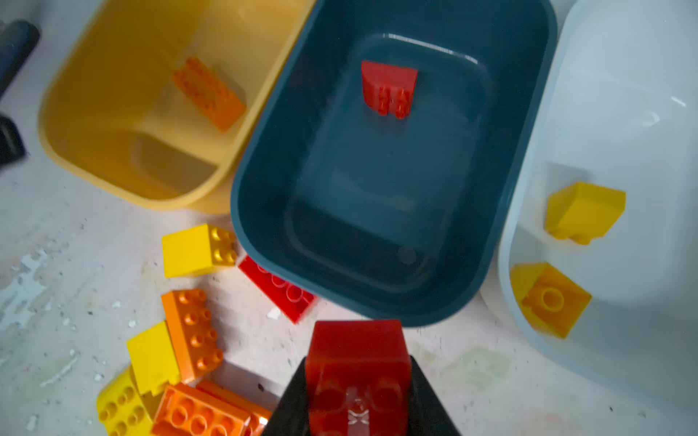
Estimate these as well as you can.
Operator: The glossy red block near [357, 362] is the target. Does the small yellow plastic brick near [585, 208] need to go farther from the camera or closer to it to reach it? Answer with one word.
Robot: Closer.
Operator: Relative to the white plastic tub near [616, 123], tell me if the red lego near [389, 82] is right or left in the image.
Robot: Left.
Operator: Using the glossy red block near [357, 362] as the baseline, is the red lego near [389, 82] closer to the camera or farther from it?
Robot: Farther.
